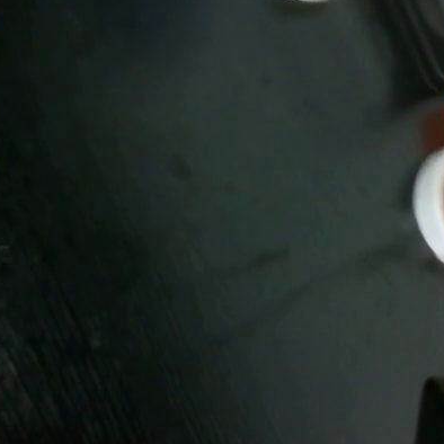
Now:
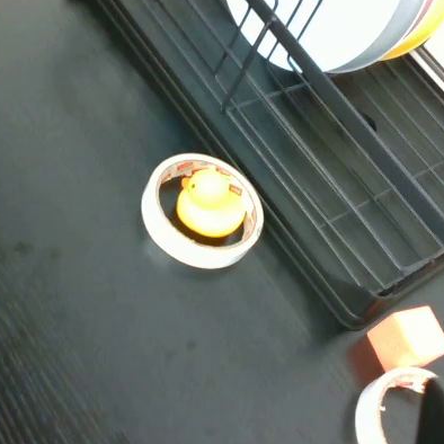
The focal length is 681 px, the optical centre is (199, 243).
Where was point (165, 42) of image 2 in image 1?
out of view
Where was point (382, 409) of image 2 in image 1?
out of view
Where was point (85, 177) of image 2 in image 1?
out of view
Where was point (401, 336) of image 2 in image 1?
out of view
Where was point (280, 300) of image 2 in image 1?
[367, 49]
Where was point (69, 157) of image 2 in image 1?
out of view
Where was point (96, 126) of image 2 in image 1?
out of view
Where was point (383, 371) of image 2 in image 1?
out of view
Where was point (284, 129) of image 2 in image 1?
out of view
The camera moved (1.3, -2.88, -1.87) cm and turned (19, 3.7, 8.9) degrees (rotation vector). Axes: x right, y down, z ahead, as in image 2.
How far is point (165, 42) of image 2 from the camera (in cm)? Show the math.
Same point in image 1: out of view, so can't triangulate
Depth ≈ 58.1 cm
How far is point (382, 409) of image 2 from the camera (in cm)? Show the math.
Same point in image 1: out of view, so can't triangulate
Depth ≈ 49.9 cm
